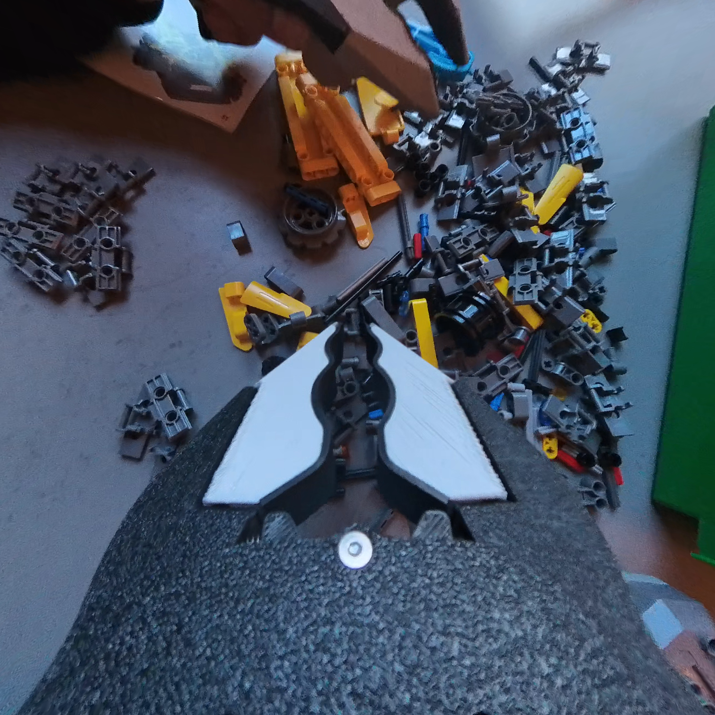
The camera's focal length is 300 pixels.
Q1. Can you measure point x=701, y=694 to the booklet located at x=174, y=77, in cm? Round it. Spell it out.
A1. Forty-one centimetres.

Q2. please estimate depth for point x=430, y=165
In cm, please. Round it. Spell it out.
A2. Nineteen centimetres.

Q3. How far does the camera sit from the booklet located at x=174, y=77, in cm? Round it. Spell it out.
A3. Twenty centimetres.

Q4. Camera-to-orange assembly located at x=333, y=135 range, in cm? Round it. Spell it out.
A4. Eighteen centimetres.

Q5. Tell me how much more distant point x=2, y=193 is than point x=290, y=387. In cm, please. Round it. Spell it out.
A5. Eight centimetres.

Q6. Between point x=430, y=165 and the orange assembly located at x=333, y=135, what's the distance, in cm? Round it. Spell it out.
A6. Six centimetres.

